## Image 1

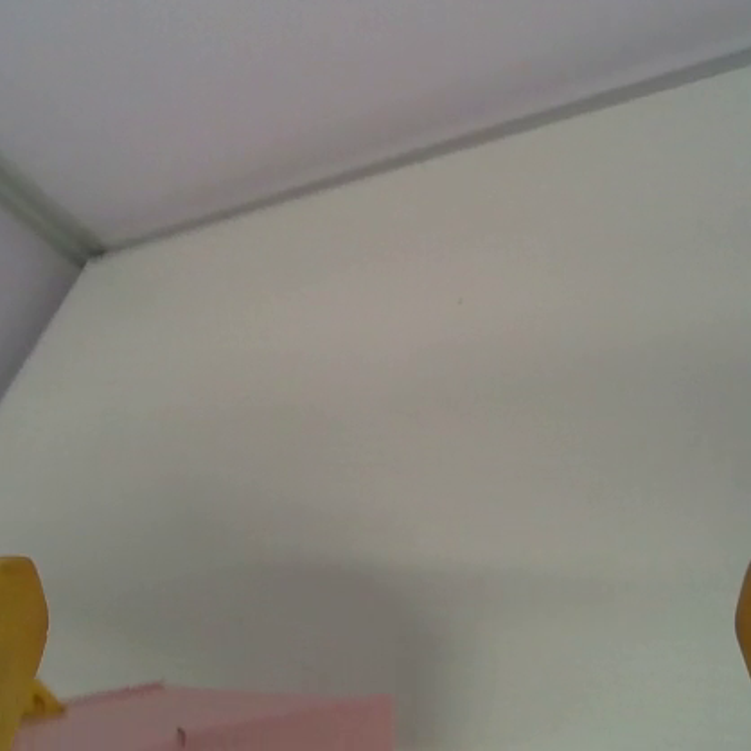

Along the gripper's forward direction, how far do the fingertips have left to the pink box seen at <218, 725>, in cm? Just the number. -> 7.8
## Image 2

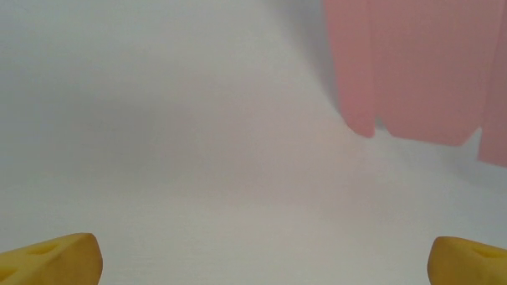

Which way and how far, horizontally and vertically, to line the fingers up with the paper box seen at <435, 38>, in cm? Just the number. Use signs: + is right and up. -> +15.1, +1.6
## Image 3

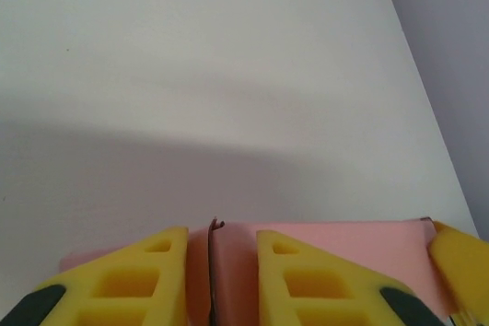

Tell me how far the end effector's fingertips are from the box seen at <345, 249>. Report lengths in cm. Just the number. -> 5.4
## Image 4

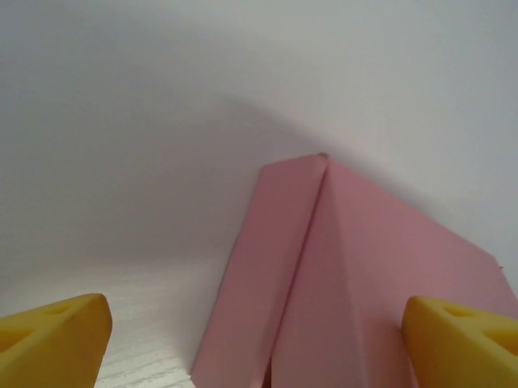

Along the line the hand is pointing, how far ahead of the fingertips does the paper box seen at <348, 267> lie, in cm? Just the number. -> 0.9
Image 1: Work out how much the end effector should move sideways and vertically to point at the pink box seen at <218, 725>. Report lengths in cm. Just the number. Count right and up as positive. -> -5.8, -14.6
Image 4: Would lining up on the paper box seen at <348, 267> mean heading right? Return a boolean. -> true
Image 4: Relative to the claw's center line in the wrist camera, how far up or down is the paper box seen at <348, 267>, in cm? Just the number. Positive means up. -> +0.9
